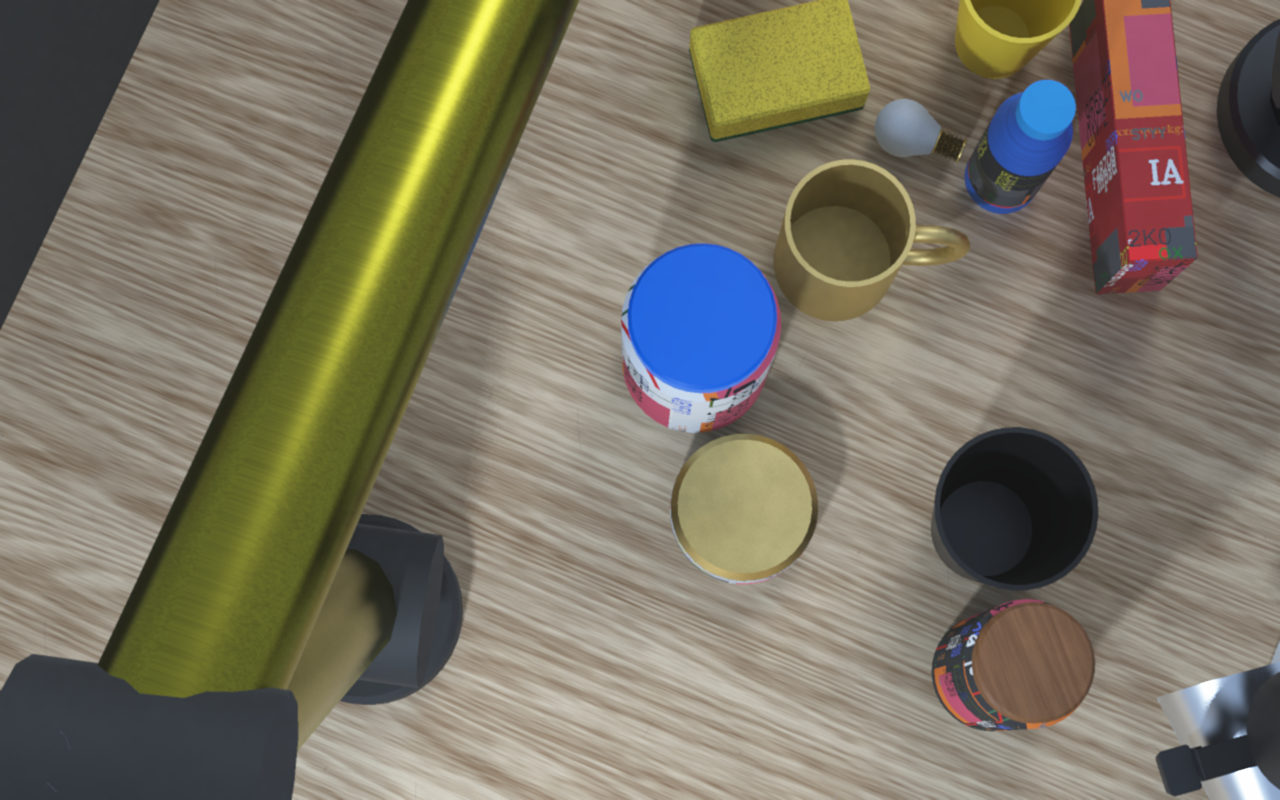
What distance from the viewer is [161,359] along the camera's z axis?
1282 mm

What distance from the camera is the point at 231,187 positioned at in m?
1.30

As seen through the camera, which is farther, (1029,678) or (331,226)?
(1029,678)

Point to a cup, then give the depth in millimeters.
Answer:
[1014,510], 1266 millimeters

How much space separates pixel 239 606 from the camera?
725 millimetres

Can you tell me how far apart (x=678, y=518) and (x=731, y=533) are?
31 millimetres

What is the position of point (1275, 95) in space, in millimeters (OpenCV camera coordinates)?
(355, -170, 1203)

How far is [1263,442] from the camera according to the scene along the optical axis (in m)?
1.28

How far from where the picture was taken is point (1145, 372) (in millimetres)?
1284

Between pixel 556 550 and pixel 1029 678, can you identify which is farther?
pixel 556 550

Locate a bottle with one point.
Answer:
[1021, 147]

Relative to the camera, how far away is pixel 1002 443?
1.19 m

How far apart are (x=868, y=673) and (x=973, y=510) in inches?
4.48

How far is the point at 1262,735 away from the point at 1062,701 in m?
0.10

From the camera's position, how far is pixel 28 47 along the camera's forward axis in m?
1.16

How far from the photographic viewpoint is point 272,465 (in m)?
0.74

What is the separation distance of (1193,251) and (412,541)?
18.21 inches

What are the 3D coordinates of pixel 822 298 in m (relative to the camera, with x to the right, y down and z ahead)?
(0.104, -0.058, 1.233)
